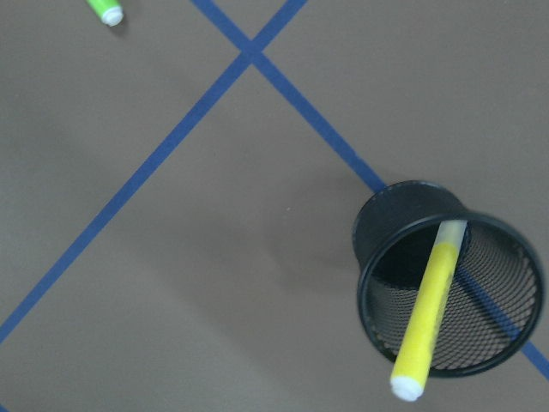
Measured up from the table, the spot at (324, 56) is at 0.0 inches.
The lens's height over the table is 11.3 inches.
